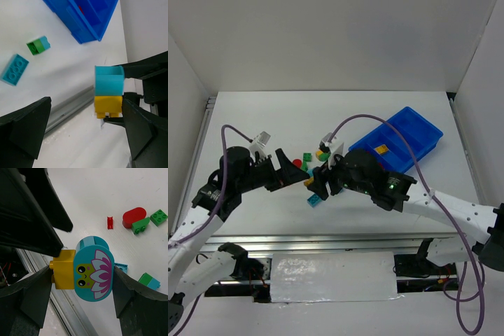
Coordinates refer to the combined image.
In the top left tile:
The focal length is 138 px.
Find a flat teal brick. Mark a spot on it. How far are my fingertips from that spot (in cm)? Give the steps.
Where the fingertips would meet: pixel (85, 100), depth ≈ 14.9 cm
Flat teal brick: pixel (14, 69), depth ≈ 29.6 cm
Ahead = object depth - fingertip depth = 29.6 - 14.9 = 14.7 cm
Right of the fingertips ≈ -16.0 cm
Down from the fingertips ≈ -5.1 cm
Total distance = √(ahead² + right² + down²) = √(14.7² + (-16.0)² + (-5.1)²) = 22.3 cm
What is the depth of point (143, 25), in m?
0.718
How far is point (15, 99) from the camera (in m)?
0.314
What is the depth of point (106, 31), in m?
0.604
